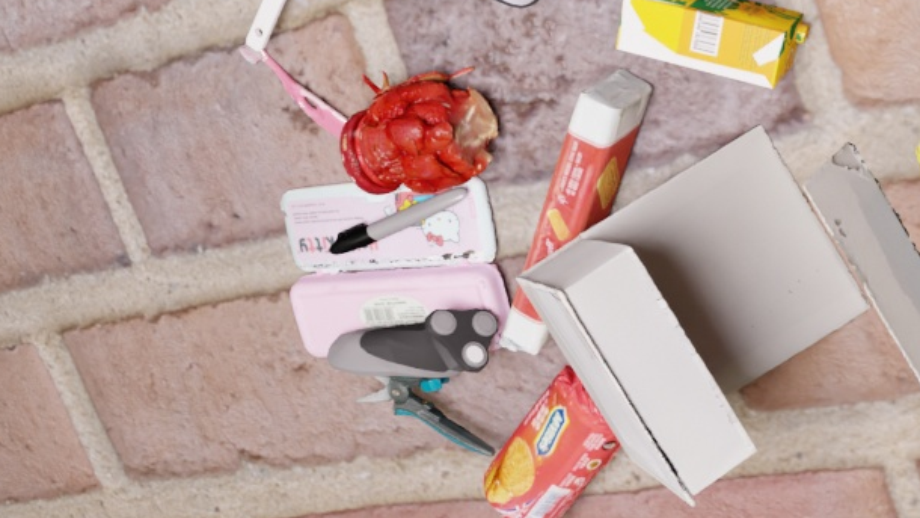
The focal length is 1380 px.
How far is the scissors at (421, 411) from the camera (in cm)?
117.1
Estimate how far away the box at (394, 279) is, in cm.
116.2
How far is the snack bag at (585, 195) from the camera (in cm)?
105.5
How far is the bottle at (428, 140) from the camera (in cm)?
107.7
